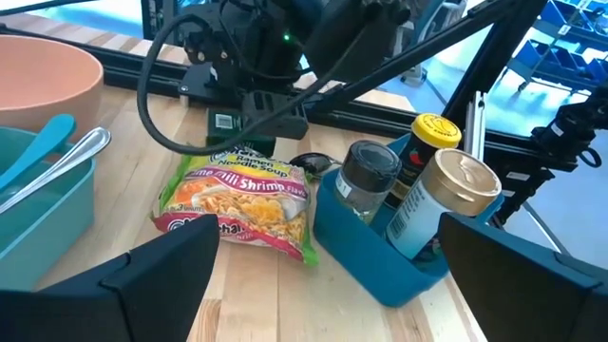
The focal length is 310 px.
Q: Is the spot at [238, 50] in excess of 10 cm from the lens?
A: Yes.
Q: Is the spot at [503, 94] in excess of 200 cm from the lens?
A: Yes.
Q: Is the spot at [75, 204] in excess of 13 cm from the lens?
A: Yes.
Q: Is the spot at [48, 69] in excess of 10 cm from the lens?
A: Yes.
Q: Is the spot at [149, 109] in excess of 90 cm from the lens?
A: No.
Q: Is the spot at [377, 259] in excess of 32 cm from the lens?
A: No.
